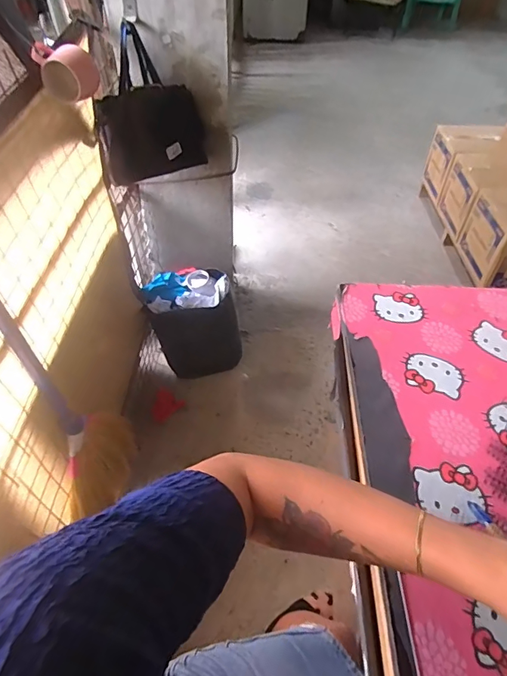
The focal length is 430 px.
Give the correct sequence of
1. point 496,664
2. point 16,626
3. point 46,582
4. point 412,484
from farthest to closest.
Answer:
point 412,484 → point 496,664 → point 46,582 → point 16,626

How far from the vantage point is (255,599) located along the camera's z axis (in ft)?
3.992

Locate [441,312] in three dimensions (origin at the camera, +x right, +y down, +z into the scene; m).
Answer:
(0.315, -0.043, 0.720)

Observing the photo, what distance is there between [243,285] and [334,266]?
20.47 inches

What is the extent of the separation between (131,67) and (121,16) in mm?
116

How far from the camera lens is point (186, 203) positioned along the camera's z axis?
1.436 meters

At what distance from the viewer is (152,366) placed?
1.779 metres

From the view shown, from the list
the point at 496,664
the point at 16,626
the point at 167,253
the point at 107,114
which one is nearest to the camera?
the point at 16,626

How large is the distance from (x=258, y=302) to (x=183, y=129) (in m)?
1.104

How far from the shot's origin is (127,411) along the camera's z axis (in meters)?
1.515

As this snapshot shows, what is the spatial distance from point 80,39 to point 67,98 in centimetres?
26.7

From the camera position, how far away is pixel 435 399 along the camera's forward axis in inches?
23.69

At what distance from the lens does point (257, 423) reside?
1.603m

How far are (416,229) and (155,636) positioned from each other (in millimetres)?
2714

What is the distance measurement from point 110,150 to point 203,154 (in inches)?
10.14

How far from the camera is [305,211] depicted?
2.662 metres

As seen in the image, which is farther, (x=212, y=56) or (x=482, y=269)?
(x=482, y=269)

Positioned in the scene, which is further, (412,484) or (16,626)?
(412,484)

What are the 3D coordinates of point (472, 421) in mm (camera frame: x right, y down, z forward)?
(294, 112, 579)

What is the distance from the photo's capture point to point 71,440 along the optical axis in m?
0.968

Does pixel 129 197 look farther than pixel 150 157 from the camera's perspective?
Yes

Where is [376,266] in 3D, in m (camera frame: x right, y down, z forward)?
(0.658, -0.381, 2.299)

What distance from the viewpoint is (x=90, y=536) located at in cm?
21.9
